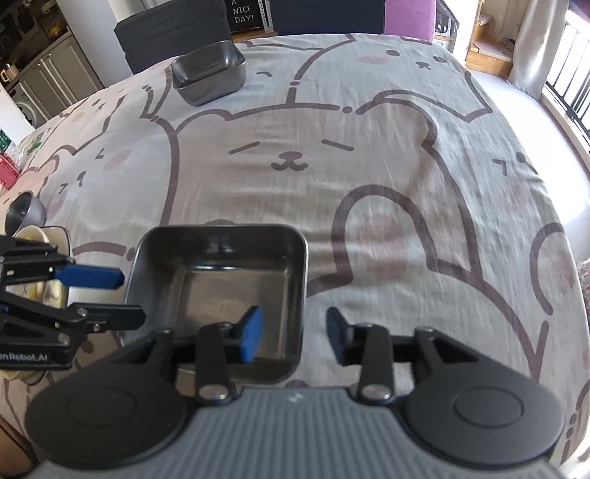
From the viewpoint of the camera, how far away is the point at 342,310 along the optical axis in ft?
0.680

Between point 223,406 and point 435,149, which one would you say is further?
point 435,149

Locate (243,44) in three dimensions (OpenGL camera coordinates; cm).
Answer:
(-10.2, 40.7, -42.4)

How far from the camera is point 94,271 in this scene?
164 mm

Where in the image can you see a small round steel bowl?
[25, 211]

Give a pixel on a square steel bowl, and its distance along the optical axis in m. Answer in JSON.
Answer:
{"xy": [221, 291], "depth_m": 0.200}

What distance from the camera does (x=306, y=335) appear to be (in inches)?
7.73

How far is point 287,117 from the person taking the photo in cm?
30.6

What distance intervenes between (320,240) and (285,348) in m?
0.096

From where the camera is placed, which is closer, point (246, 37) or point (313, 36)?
point (313, 36)

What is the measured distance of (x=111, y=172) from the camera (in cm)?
31.2

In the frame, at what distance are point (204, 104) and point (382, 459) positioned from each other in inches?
16.56

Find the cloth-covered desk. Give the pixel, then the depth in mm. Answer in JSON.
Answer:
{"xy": [368, 185], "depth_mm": 252}

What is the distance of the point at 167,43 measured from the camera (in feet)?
2.179

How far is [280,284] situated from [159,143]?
27.1cm

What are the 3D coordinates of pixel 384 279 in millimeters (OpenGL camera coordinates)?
(72, -24, -212)

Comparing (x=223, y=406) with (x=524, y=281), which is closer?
(x=223, y=406)

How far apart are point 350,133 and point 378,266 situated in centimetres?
16.0

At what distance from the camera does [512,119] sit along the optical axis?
51.06 inches

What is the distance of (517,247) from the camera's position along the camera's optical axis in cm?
20.5
